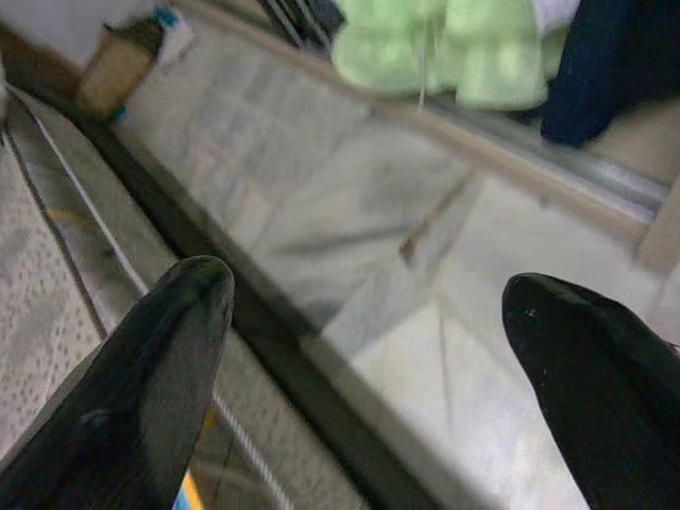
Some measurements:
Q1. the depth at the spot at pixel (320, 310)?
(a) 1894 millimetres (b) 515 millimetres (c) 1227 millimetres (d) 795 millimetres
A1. d

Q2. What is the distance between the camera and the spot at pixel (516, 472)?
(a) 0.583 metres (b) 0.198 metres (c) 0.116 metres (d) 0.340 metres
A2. a

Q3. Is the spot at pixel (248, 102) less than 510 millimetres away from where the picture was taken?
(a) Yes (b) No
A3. b

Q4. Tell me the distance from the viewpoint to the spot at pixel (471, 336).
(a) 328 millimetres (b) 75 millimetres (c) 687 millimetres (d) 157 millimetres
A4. c

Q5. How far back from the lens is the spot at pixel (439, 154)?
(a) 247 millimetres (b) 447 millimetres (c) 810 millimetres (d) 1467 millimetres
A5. c

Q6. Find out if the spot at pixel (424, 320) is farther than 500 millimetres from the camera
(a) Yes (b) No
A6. a

